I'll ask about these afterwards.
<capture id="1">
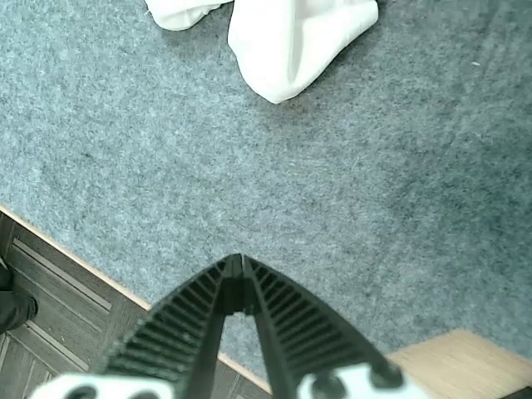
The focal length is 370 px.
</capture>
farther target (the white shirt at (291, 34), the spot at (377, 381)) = white shirt at (291, 34)
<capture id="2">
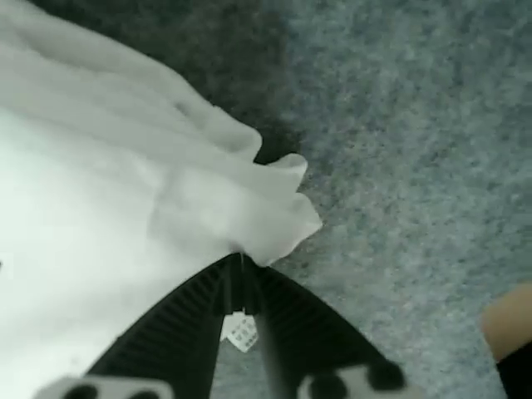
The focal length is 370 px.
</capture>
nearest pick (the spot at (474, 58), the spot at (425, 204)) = spot at (474, 58)
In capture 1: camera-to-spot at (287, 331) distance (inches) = 3.7
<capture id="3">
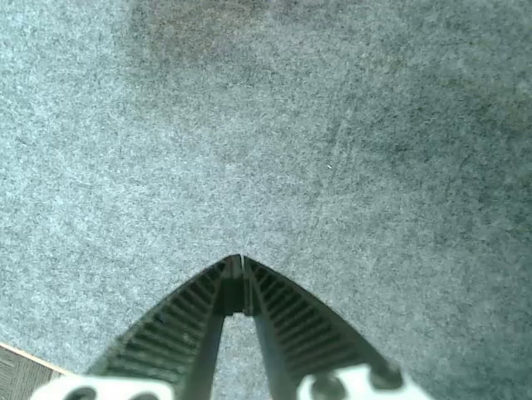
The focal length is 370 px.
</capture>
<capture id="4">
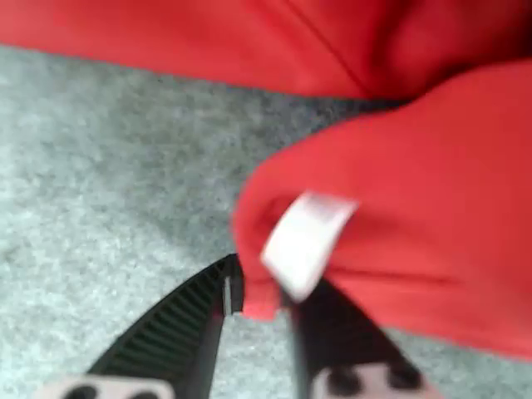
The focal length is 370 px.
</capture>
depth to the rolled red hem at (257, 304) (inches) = 4.4
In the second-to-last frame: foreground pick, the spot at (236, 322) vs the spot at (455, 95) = spot at (455, 95)
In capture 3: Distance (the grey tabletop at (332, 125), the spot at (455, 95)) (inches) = 3.0
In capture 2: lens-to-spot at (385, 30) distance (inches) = 4.2
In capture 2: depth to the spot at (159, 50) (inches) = 4.2
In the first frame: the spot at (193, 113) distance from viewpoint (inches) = 9.9
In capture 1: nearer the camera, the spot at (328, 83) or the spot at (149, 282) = spot at (328, 83)
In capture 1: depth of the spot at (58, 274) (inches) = 49.1
